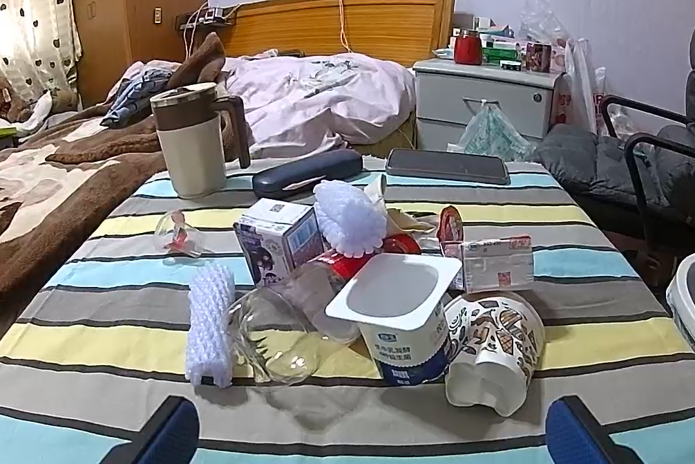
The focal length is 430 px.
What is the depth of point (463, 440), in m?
0.217
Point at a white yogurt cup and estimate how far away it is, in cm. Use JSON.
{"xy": [401, 317], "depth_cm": 21.2}
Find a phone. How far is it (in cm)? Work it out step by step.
Pixel: (447, 166)
Opposite edges: (386, 161), (508, 172)
Size in the image = √((508 − 386)² + (172 − 161)²) = 122 px
True size ≈ 16.4 cm
Depth = focal length × true size / size in the image = 430 × 16.4 / 122 = 57.8 cm
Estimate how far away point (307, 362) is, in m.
0.269
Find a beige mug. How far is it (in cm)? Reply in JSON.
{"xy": [194, 136], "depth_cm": 45.4}
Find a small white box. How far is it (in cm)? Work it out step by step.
Pixel: (498, 263)
Opposite edges: (486, 239), (490, 292)
Size in the image = √((490 − 486)² + (292 − 239)²) = 53 px
True size ≈ 3.4 cm
Depth = focal length × true size / size in the image = 430 × 3.4 / 53 = 27.6 cm
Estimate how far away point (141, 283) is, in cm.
34.3
